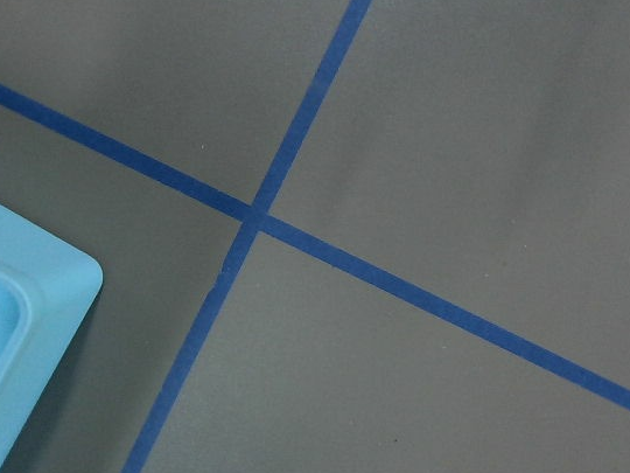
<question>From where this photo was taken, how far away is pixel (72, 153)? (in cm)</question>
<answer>Close to 29.2 cm.</answer>
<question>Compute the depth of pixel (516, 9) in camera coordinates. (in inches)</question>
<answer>Depth: 11.6 in.</answer>
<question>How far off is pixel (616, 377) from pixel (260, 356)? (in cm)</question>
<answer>~20.1 cm</answer>
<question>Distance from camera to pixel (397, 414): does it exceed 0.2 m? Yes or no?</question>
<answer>Yes</answer>
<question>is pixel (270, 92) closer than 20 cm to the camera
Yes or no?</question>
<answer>No</answer>
